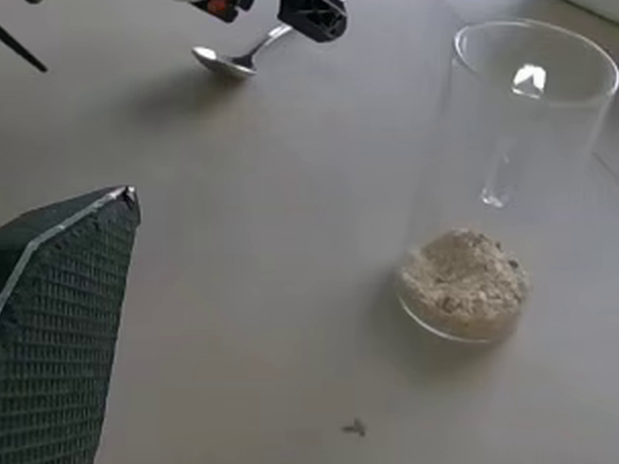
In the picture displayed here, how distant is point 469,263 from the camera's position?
364 mm

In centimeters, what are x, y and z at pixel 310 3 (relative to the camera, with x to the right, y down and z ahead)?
(0.1, -12.5, 43.8)

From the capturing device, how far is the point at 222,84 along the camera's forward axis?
1.525 ft

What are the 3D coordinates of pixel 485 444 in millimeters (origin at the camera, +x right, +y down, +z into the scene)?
(66, 79, 310)

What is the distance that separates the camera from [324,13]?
0.446m

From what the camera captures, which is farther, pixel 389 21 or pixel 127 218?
pixel 389 21

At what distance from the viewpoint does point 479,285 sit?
0.356m

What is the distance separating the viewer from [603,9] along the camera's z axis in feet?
1.885

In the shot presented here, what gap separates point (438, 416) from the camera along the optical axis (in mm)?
317

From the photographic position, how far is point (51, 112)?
1.406ft

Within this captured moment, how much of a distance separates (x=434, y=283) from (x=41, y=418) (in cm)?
29.4

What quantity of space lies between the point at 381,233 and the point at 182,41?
19.1 cm

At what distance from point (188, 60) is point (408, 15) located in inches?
6.84

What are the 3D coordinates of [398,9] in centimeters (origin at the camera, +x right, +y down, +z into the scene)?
(6.4, -15.8, 56.9)

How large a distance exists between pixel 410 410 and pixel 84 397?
24.8cm

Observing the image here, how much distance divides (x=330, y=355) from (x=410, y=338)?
3.5cm

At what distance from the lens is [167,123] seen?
17.03 inches

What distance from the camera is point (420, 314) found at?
1.150 feet
